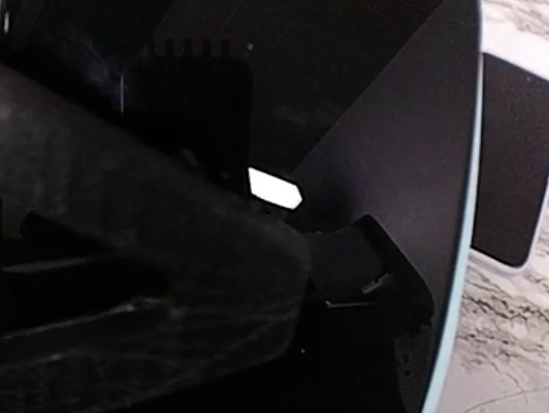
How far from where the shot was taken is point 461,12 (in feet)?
0.250

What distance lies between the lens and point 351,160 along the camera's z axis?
0.078 m

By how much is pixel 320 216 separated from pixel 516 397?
0.731 feet

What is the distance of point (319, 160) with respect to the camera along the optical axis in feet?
0.256

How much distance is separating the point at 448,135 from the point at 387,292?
0.085ft

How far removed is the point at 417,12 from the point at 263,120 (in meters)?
0.030

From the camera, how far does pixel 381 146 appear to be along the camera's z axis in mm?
79

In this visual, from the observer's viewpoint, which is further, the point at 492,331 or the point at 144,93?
the point at 492,331

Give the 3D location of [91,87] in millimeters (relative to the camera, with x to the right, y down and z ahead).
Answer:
(-26, -17, 70)

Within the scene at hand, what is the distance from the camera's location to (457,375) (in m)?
0.248

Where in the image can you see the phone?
(237, 102)

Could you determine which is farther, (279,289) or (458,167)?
(458,167)

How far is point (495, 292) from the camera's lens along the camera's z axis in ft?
0.878

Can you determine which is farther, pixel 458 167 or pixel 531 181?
pixel 531 181

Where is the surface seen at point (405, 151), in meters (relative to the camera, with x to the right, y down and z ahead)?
(0.020, -0.009, 0.079)

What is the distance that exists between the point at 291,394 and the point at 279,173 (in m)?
0.034

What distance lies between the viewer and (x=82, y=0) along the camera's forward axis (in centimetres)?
6.8

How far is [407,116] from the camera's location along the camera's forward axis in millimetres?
78
